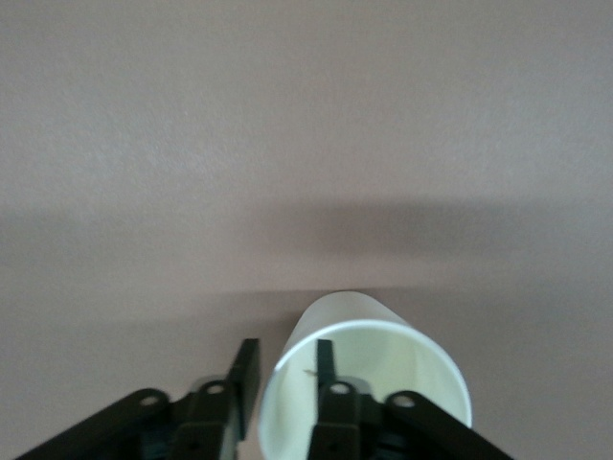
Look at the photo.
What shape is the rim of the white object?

The rim is round.

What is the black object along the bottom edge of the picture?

A robot gripper

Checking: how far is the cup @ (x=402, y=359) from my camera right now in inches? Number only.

8.1

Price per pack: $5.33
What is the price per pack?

$5.33

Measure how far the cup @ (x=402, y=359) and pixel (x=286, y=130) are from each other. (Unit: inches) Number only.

5.6

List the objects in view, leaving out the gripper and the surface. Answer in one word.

Cup

